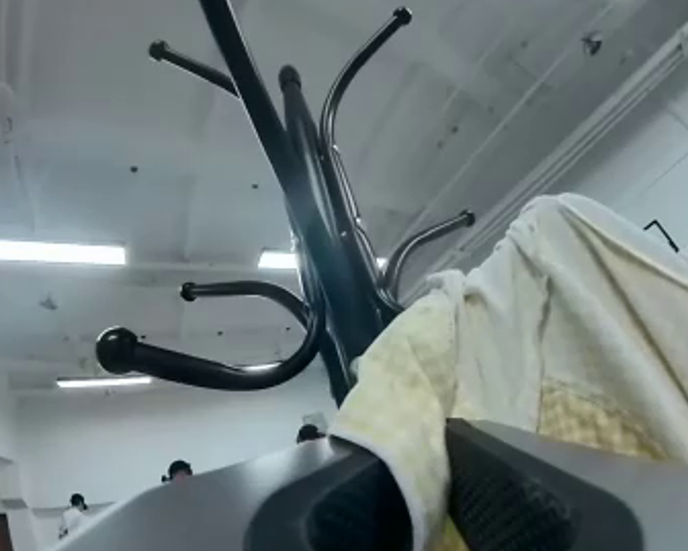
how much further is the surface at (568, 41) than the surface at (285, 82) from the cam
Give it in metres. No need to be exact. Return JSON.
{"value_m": 1.7}

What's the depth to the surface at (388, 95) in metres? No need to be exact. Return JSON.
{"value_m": 2.5}

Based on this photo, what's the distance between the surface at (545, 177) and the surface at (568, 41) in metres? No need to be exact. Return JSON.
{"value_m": 1.5}

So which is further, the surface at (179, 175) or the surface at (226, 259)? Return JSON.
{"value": "surface at (226, 259)"}

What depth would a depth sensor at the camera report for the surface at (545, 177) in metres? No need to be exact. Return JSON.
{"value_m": 2.3}

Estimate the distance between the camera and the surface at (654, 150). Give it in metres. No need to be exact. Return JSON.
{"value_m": 1.8}

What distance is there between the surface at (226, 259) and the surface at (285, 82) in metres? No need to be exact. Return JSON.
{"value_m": 3.4}

